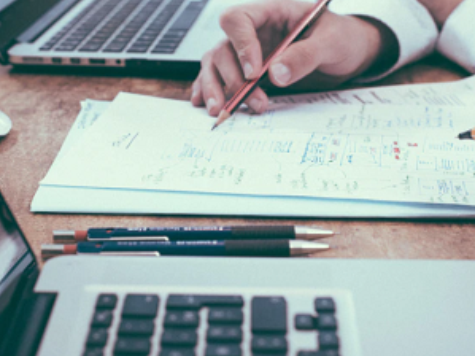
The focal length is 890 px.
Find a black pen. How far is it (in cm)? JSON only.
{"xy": [194, 250], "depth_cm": 43.7}
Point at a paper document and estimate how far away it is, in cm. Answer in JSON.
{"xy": [297, 148], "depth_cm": 52.6}
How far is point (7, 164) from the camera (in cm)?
53.4
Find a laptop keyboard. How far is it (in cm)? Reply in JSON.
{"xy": [131, 23], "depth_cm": 72.4}
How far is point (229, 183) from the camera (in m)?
0.491
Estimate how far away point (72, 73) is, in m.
0.667
